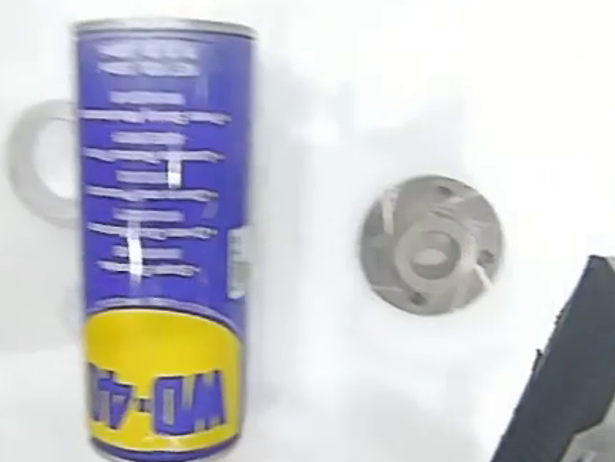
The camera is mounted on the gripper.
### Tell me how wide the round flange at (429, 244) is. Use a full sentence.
The round flange at (429, 244) measures 0.056 m across.

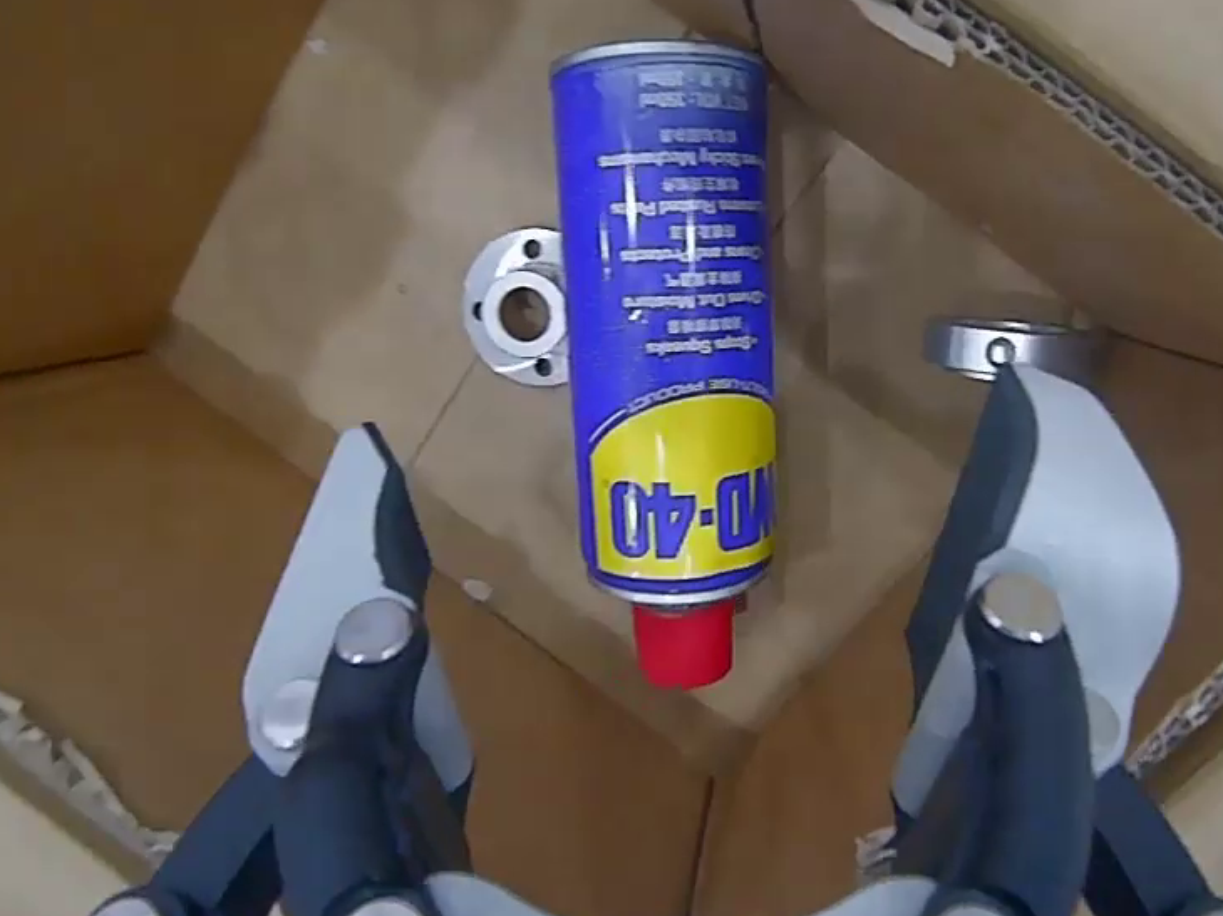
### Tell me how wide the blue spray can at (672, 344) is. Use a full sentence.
The blue spray can at (672, 344) measures 0.062 m across.

